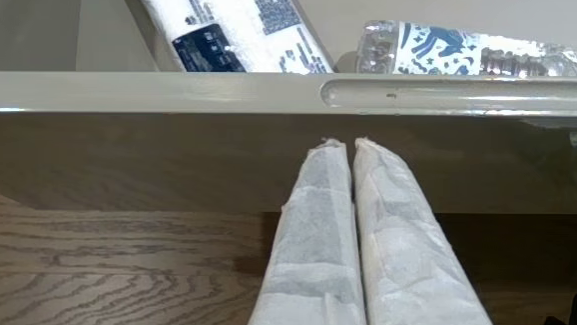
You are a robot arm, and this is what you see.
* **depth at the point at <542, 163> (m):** 0.322
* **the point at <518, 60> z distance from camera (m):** 0.432
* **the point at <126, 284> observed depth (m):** 0.837
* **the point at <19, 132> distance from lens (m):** 0.289
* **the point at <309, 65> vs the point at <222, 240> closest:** point at <309, 65>
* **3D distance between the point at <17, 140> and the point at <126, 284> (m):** 0.567
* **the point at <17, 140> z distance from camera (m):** 0.303
